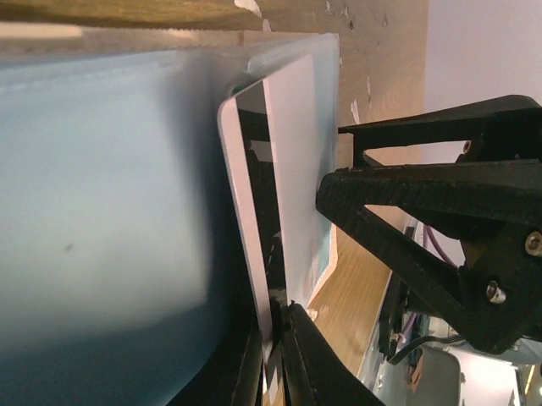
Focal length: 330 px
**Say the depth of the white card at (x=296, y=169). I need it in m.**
0.095 metres.

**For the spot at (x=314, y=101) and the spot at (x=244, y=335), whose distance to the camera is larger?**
It would be the spot at (x=314, y=101).

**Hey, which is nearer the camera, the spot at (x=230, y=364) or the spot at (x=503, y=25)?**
Pretty sure it's the spot at (x=230, y=364).

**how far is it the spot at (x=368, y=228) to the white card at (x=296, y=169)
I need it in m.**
Looks like 0.037 metres.

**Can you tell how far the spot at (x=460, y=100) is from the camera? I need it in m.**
0.553 metres from the camera.

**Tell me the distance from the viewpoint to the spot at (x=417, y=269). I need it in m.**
0.112 metres from the camera.

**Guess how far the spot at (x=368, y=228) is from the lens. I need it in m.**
Approximately 0.113 metres.

